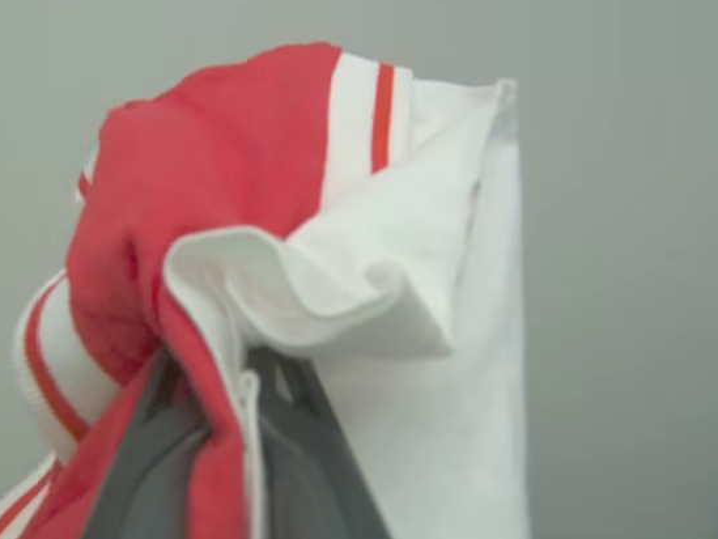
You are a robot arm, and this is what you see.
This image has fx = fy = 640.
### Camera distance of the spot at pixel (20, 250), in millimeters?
Around 604 mm

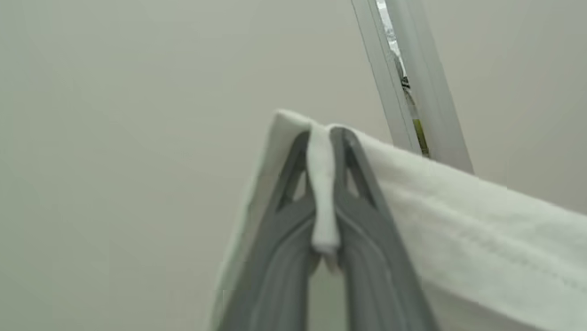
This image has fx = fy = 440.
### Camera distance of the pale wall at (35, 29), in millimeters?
Around 419 mm

